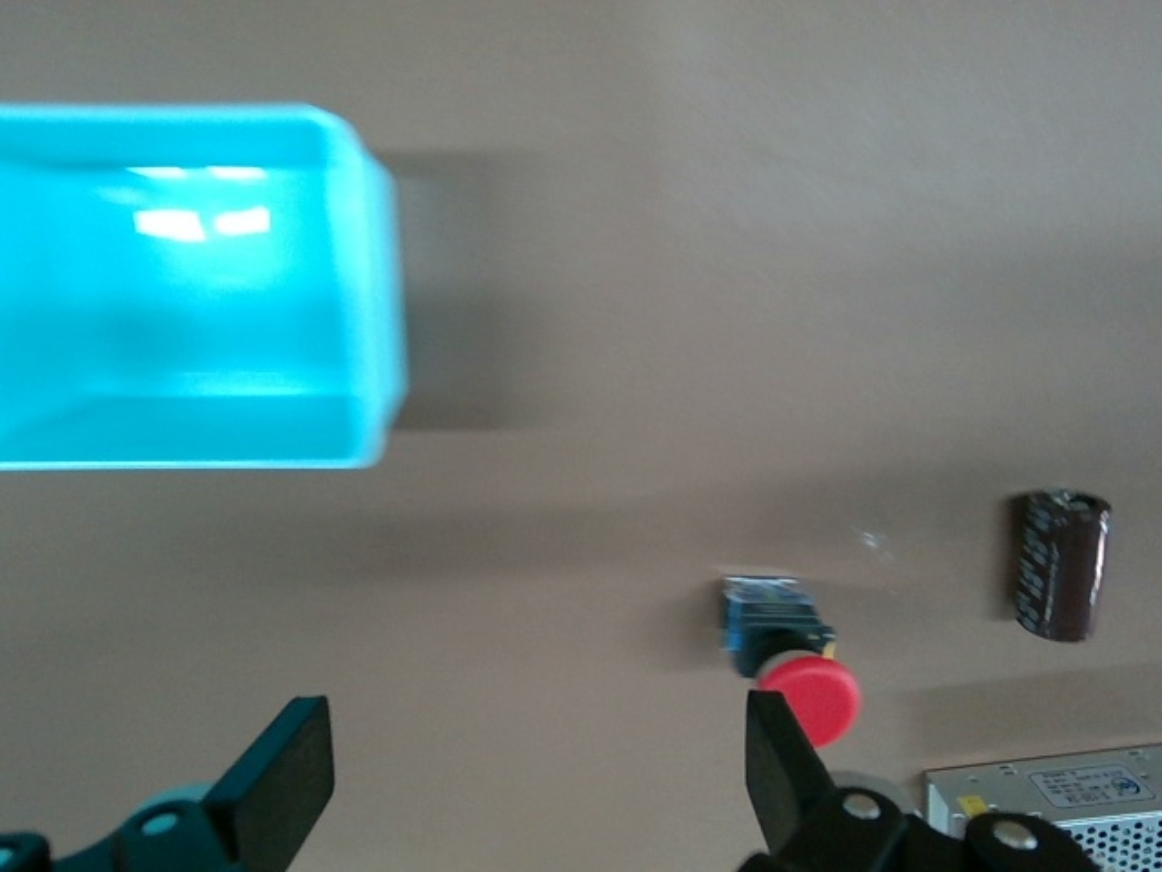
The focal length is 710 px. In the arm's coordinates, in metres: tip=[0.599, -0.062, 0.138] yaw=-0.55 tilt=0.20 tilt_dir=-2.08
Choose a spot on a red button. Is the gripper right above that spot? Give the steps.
Red button: pixel (803, 694)
Where the gripper would land: (559, 489)
Gap right in the picture ≈ 0.089 m
Gap up in the picture ≈ -0.053 m
Picture right, in the arm's axes = (cos(yaw), sin(yaw)) = (cos(-0.55), sin(-0.55)) = (0.853, -0.523)
Picture up, in the arm's axes = (-sin(yaw), cos(yaw)) = (0.523, 0.853)
Move = gap right × picture right + gap up × picture up = 0.089 × (0.853, -0.523) + (-0.053) × (0.523, 0.853) = (0.048, -0.092) m
Goal = tip + move = (0.599, -0.062) + (0.048, -0.092) = (0.647, -0.154) m
Distance to move = √(0.048² + (-0.092)²) = 0.104 m
Lined up (within 0.02 m)? 0.104 ≥ 0.02, so no
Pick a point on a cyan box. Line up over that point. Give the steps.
Cyan box: pixel (184, 293)
Where the gripper would land: (559, 489)
Gap right in the picture ≈ -0.148 m
Gap up in the picture ≈ 0.088 m
Picture right, in the arm's axes = (cos(yaw), sin(yaw)) = (cos(-0.55), sin(-0.55)) = (0.853, -0.523)
Picture up, in the arm's axes = (-sin(yaw), cos(yaw)) = (0.523, 0.853)
Move = gap right × picture right + gap up × picture up = -0.148 × (0.853, -0.523) + 0.088 × (0.523, 0.853) = (-0.080, 0.152) m
Goal = tip + move = (0.599, -0.062) + (-0.080, 0.152) = (0.519, 0.090) m
Distance to move = √((-0.080)² + 0.152²) = 0.172 m
Already lined up (within 0.02 m)? 0.172 ≥ 0.02, so no
